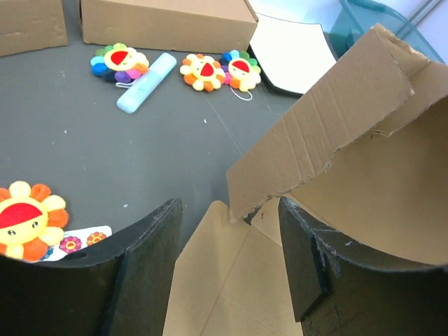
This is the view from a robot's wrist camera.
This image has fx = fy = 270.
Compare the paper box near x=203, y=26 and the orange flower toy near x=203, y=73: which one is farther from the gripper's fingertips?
the paper box

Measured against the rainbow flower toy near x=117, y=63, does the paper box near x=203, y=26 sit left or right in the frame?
right

